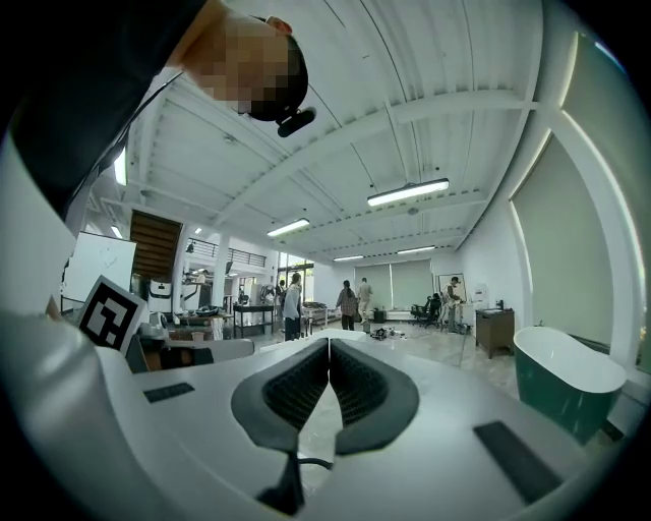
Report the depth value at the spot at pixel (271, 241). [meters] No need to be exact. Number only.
4.4
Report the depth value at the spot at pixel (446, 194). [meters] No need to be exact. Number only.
2.3
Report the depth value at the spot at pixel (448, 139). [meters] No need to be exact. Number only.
1.3
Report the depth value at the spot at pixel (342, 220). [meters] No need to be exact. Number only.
3.5
